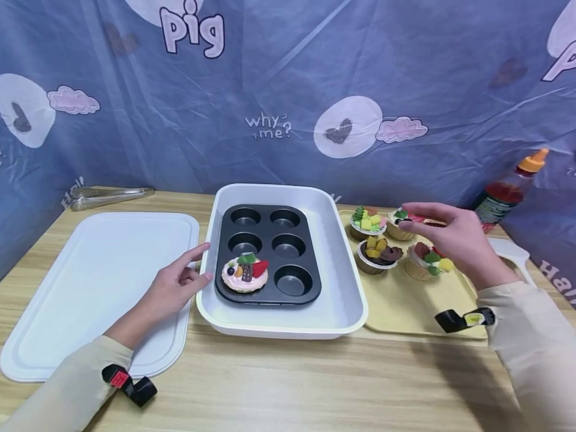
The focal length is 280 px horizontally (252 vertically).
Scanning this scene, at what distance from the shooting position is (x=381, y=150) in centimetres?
58.1

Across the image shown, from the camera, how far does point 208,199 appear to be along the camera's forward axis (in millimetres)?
653

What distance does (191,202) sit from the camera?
63.3 cm

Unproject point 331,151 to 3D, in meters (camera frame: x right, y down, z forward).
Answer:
(0.083, -0.141, 0.566)

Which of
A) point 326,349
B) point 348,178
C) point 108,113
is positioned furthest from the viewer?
point 348,178

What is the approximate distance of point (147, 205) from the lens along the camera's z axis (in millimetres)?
598

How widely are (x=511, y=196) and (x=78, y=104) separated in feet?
2.804

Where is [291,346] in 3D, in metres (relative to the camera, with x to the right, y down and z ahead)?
(0.005, 0.220, 0.424)

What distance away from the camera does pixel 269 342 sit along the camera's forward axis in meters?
0.423

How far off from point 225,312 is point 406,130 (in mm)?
490

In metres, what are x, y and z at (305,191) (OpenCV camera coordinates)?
(0.036, -0.059, 0.626)

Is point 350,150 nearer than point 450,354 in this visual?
No

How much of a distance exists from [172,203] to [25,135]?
29.5 cm

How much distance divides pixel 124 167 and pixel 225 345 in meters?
0.473

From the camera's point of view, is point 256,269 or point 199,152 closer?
point 256,269

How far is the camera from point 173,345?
1.260 ft

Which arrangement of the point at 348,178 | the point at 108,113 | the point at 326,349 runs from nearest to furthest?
the point at 326,349
the point at 108,113
the point at 348,178

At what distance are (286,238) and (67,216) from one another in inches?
18.55

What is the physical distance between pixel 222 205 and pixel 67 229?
32.1cm

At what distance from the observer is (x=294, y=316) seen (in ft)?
1.458

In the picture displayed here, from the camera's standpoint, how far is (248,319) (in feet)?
1.386

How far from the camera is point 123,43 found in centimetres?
40.0

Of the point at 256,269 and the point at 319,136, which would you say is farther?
the point at 319,136
